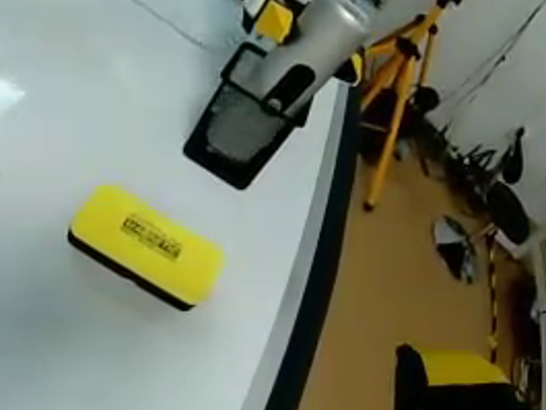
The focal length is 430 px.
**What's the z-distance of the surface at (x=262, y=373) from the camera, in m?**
0.319 m

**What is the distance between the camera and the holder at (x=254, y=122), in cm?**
36.1 cm

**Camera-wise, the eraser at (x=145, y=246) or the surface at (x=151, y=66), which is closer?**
the eraser at (x=145, y=246)

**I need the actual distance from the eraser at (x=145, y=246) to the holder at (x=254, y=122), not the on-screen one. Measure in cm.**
14.0 cm

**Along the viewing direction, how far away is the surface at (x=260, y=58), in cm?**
35.1 cm

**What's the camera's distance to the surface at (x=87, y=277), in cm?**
28.5 cm

